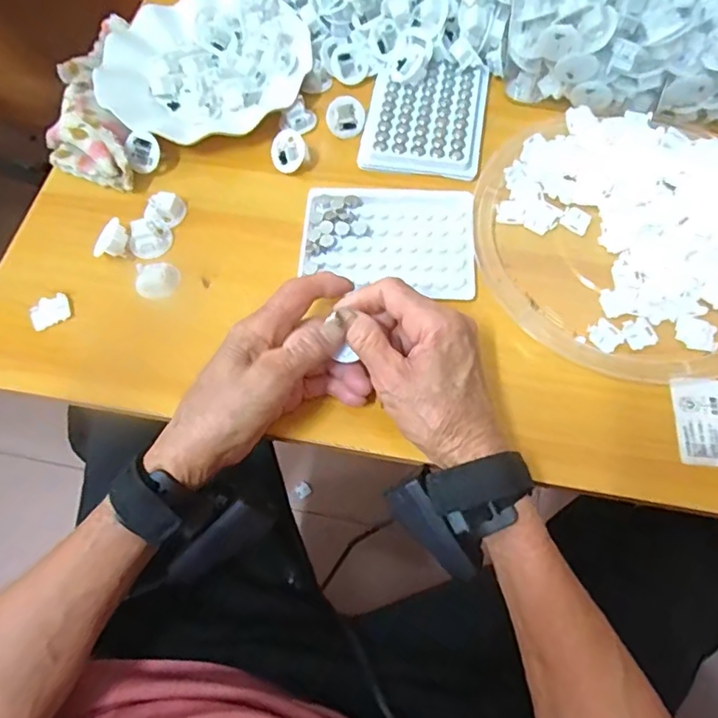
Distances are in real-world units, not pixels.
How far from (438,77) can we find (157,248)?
10.64 inches

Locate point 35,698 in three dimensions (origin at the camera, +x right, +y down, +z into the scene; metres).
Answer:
(-0.163, 0.171, 0.279)

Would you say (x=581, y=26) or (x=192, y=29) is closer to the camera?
(x=581, y=26)

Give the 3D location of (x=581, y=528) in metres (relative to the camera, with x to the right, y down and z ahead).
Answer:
(0.218, 0.166, 0.521)

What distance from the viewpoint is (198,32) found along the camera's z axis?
1.502 ft

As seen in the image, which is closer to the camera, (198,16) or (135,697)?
(135,697)

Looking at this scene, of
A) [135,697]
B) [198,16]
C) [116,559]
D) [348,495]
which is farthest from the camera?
[348,495]

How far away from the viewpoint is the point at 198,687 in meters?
0.343

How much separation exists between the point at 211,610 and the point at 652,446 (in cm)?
31.9

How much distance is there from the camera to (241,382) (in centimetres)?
30.1

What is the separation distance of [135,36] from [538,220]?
375 millimetres

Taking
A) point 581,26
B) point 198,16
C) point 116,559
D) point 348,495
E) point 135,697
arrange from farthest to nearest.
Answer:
point 348,495 > point 198,16 > point 581,26 > point 135,697 > point 116,559

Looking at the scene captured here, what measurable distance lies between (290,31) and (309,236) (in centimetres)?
20.4

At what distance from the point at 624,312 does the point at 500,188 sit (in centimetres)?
13.1

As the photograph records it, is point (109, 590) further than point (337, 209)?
No

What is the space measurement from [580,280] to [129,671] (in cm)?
39.5

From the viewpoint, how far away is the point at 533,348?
0.368m

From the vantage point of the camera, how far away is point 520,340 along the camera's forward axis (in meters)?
0.371

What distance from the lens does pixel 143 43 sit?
45.6 cm

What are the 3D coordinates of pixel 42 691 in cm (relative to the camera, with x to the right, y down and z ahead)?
(-16.1, 16.9, 28.1)

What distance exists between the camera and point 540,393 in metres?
0.356

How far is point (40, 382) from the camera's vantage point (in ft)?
1.347

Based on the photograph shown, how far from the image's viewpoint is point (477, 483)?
27.8 centimetres
